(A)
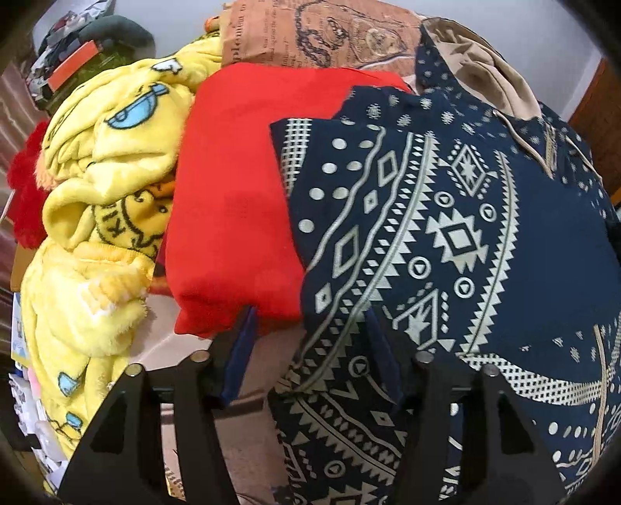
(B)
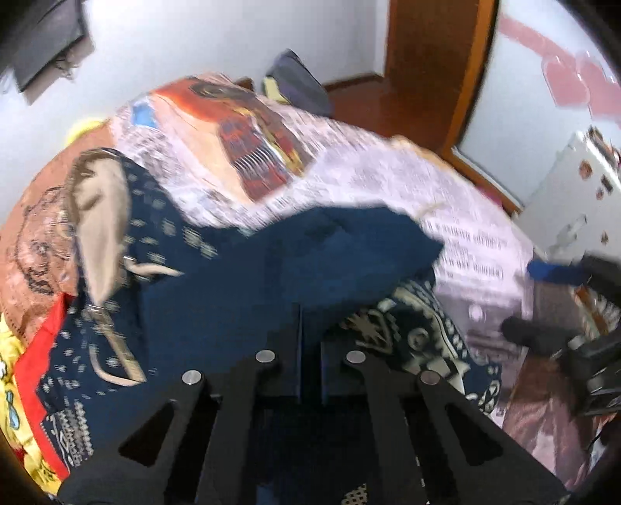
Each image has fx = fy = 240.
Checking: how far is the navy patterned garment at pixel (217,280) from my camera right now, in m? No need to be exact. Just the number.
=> 0.14
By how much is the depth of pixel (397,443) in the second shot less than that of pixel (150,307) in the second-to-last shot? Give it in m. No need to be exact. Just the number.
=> 0.10
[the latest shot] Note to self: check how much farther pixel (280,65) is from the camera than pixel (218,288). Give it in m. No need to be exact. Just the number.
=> 0.85
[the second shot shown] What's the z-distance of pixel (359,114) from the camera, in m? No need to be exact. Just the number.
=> 1.28
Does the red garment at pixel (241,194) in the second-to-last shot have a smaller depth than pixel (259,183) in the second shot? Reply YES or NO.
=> YES
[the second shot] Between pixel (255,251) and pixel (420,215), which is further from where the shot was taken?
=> pixel (420,215)
